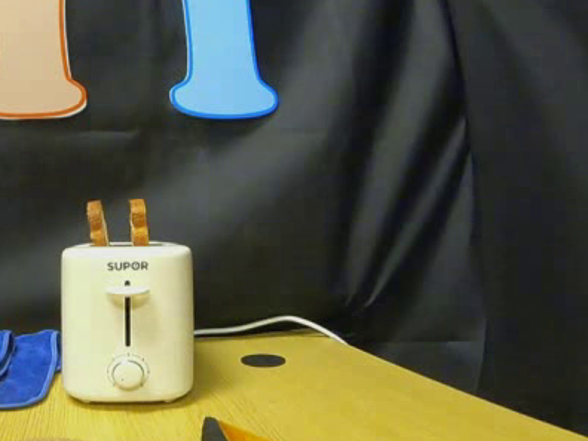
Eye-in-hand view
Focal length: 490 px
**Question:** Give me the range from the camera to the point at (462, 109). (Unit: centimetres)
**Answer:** 97.7 centimetres

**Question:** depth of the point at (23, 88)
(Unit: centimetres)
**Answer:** 65.5 centimetres

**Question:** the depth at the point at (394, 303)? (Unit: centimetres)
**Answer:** 95.6 centimetres

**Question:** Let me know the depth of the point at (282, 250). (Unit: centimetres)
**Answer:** 87.5 centimetres

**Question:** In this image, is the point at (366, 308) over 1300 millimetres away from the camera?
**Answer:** no

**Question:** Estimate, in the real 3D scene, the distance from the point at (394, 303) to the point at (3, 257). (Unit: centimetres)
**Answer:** 74.9 centimetres

